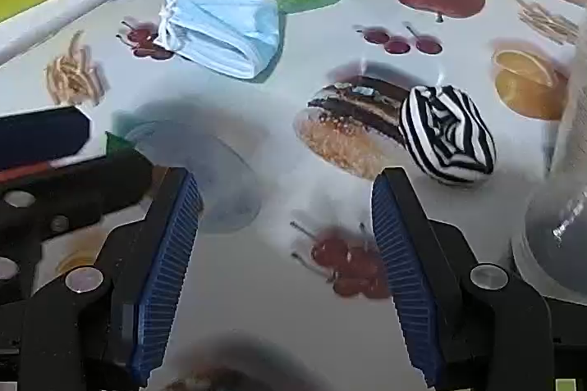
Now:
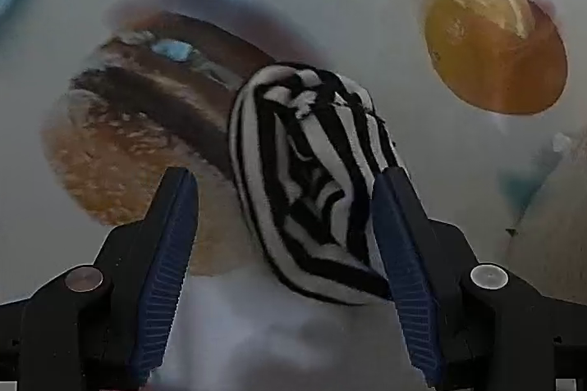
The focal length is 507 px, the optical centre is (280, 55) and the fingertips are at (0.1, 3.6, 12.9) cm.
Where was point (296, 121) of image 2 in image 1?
[436, 99]
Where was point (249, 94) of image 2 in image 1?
[412, 93]
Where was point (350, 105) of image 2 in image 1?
[461, 94]
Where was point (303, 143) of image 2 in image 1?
[441, 106]
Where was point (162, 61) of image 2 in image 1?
[358, 95]
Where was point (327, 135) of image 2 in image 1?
[452, 100]
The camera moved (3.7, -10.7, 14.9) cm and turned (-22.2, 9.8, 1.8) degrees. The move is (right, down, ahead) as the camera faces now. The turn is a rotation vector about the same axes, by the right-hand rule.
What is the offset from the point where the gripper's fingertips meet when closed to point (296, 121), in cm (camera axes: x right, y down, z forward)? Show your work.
Match in image 1: (436, 99)
Lens distortion: small
Corrected for the turn = (436, 99) rotated by (22.2, -9.8, -1.8) degrees = (347, -104)
Disparity in y = -104 - 121 = -225 px
Pixels from centre = -104 - 55 = -159 px
Depth = (focal length · move down - pixels from centre · move ahead) / disparity = (507 · (-10.7) - (-159) · 14.9) / (-225) = (-5424.9 - (-2369.1)) / (-225) = -3055.8 / (-225) = 13.6 cm
Right of the camera = (x - centre x) · depth / focal length = (296 - 280) · 13.6 / 507 = 0.4 cm
Down from the camera = (y - centre y) · depth / focal length = (121 - 55) · 13.6 / 507 = 1.8 cm
Offset = (right, down, depth) - fingertips = (0.4, 1.8, 13.6) - (0.1, 3.6, 12.9) = (0.3, -1.8, 0.7) cm
Between the fingers? maybe
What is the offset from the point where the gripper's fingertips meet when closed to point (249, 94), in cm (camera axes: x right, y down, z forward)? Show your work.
Match in image 1: (412, 93)
Lens distortion: small
Corrected for the turn = (412, 93) rotated by (22.2, -9.8, -1.8) degrees = (324, -110)
Disparity in y = -110 - 94 = -204 px
Pixels from centre = -110 - 55 = -165 px
Depth = (focal length · move down - pixels from centre · move ahead) / disparity = (507 · (-10.7) - (-165) · 14.9) / (-204) = (-5424.9 - (-2458.5)) / (-204) = -2966.4 / (-204) = 14.5 cm
Right of the camera = (x - centre x) · depth / focal length = (249 - 280) · 14.5 / 507 = -0.9 cm
Down from the camera = (y - centre y) · depth / focal length = (94 - 55) · 14.5 / 507 = 1.1 cm
Offset = (right, down, depth) - fingertips = (-0.9, 1.1, 14.5) - (0.1, 3.6, 12.9) = (-1.0, -2.5, 1.6) cm
Between the fingers? no
